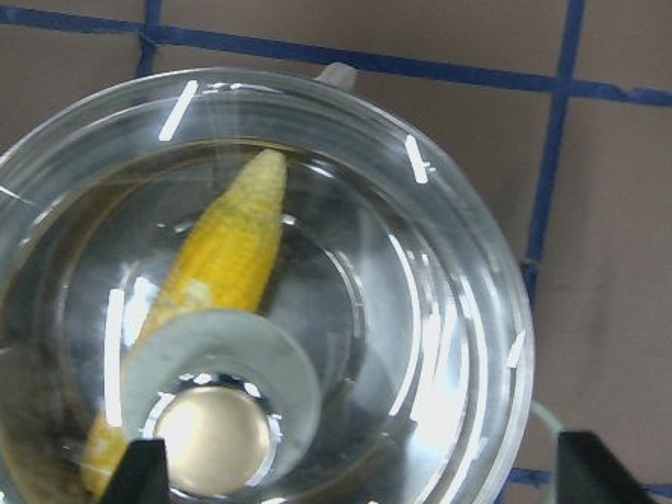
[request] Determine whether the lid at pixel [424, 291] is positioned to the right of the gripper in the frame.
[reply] Yes.
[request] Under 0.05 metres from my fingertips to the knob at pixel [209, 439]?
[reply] No.
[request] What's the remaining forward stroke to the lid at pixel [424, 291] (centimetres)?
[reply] It's 17.5 centimetres.
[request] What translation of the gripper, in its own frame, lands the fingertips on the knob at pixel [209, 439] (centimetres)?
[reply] It's 4.2 centimetres to the left, 2.1 centimetres down and 5.4 centimetres forward.
